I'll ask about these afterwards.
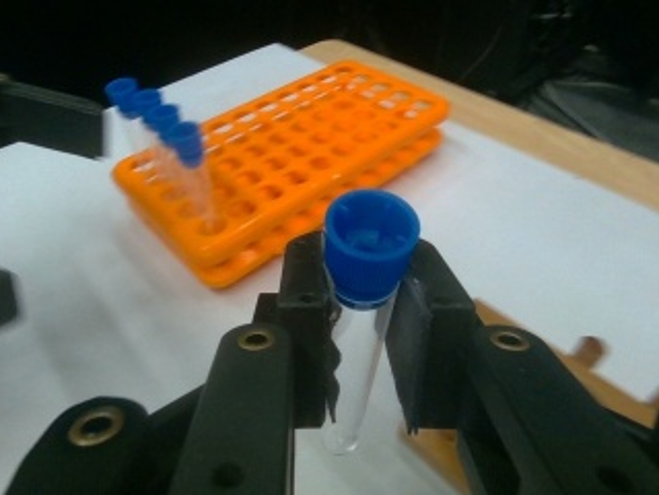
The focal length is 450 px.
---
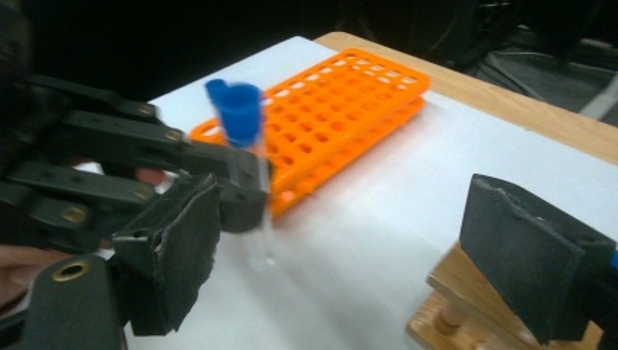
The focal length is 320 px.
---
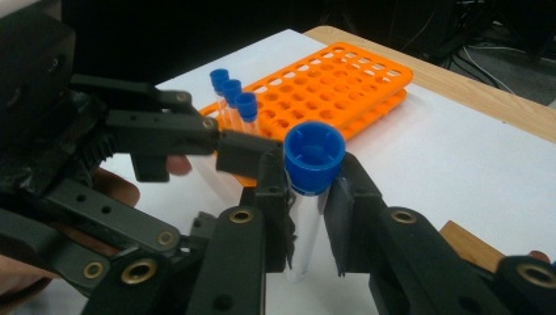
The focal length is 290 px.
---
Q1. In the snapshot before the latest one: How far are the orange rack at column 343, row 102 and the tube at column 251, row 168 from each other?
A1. Somewhere around 21.1 cm.

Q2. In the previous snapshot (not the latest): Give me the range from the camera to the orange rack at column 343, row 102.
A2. It's about 32.8 cm away.

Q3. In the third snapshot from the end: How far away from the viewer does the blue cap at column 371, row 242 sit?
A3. Somewhere near 8.6 cm.

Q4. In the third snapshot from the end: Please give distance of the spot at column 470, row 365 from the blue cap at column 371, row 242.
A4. 2.8 cm

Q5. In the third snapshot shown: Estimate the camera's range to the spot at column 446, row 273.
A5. Around 5.1 cm.

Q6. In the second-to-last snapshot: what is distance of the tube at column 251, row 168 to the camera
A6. 13.9 cm, roughly.

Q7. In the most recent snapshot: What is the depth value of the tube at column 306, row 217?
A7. Close to 9.4 cm.

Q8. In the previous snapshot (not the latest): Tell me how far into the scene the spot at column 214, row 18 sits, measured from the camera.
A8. Its depth is about 110.1 cm.

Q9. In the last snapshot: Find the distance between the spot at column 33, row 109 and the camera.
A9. I'd estimate 11.4 cm.

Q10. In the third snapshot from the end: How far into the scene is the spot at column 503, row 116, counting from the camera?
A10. The camera is 47.5 cm from the spot at column 503, row 116.

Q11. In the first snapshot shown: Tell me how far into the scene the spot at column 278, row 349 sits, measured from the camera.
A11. 6.8 cm or so.

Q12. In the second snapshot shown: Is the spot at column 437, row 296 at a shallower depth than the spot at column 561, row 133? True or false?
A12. true

